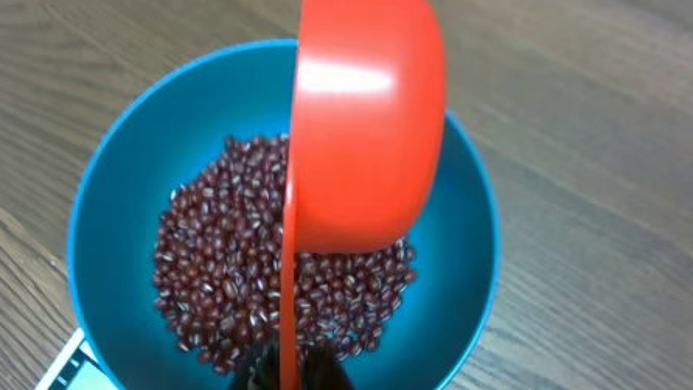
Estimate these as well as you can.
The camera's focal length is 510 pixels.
At what distance from the camera does the surface at (580, 41) appear in millimetres? Roughly is fine. Just the number. Answer: 355
Determine whether the surface at (154, 229) is located at a distance greater than 100 mm from the camera. Answer: yes
At what distance from the camera does the surface at (160, 27) appear in millimetres? Roughly is fine. Just the number. Answer: 345
Need depth of the surface at (636, 187) from the camera. Answer in millimetres. Roughly is fine. Just the number. Answer: 321
